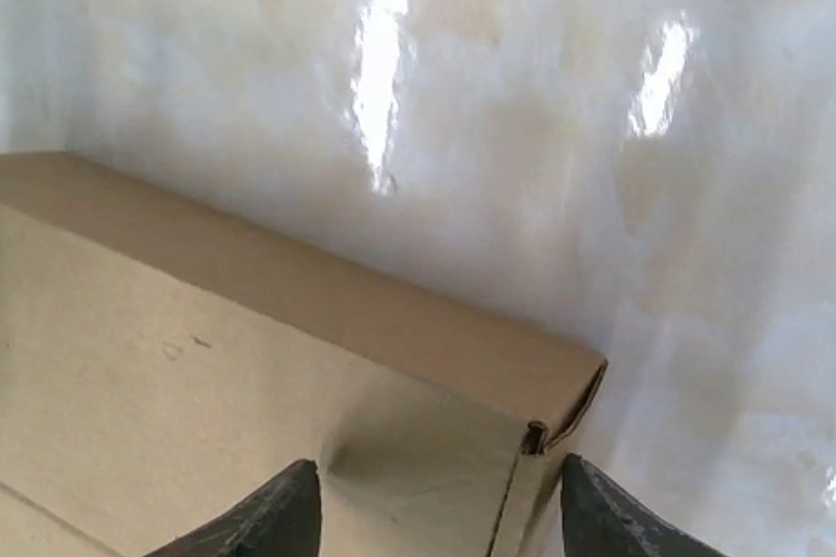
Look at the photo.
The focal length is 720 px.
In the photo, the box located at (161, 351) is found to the left of the gripper.
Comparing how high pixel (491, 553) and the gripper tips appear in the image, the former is lower.
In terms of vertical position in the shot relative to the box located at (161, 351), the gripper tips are further down.
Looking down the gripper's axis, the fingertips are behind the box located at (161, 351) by 0.028 m.
